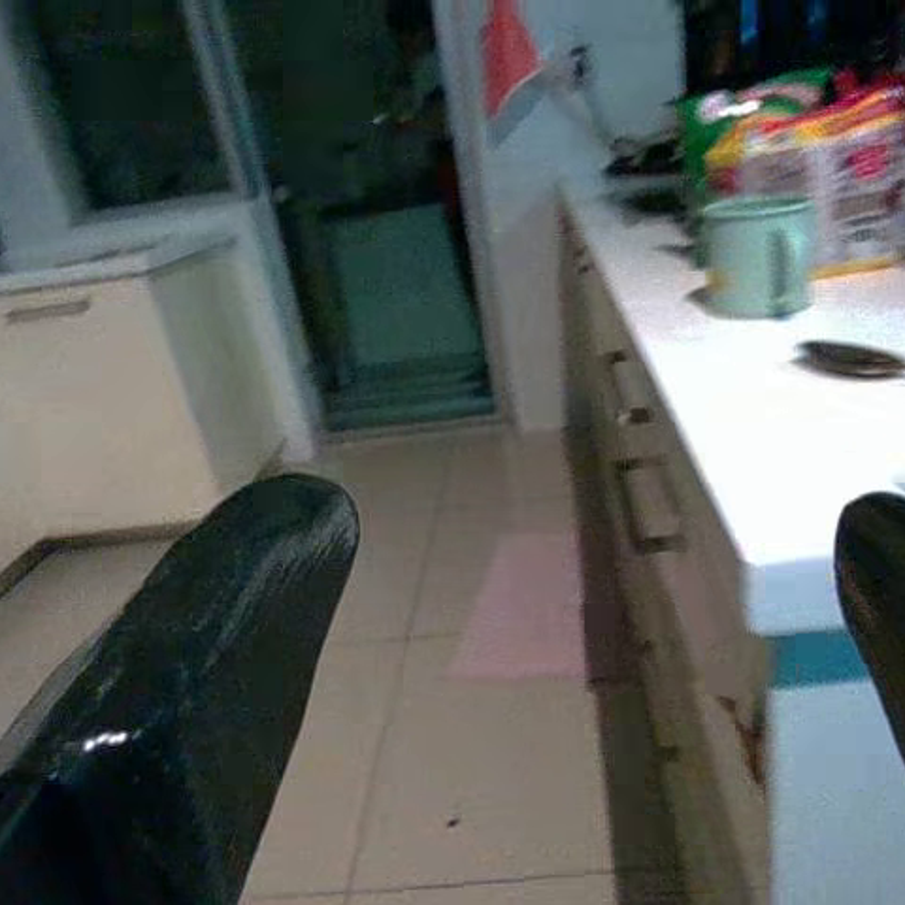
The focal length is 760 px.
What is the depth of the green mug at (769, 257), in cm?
56.1
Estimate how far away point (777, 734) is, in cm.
33.0
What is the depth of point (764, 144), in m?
0.624
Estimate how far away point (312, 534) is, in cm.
8.4
